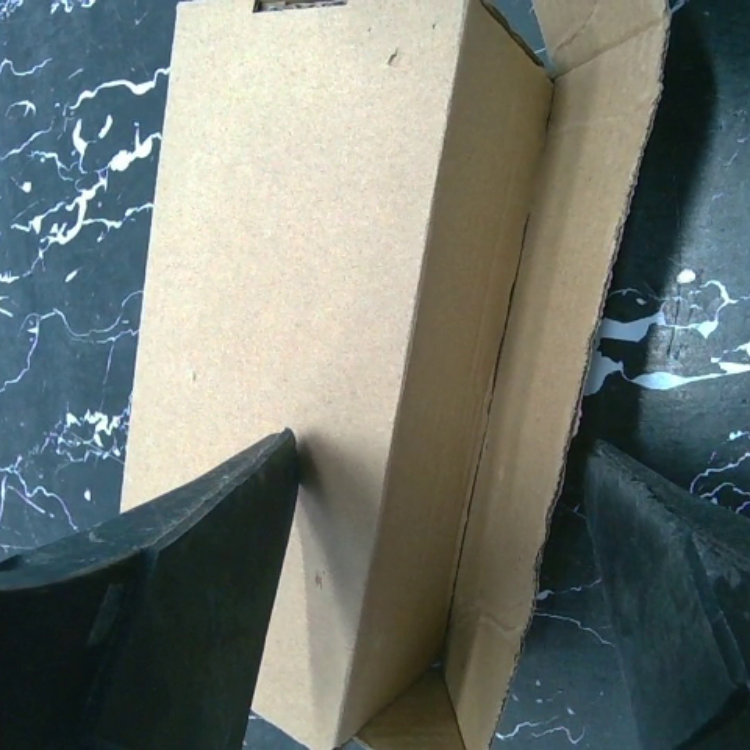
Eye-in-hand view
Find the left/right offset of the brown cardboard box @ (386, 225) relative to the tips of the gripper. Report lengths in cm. left by 1.2 centimetres
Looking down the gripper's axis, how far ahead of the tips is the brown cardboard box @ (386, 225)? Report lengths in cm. 3.1 centimetres
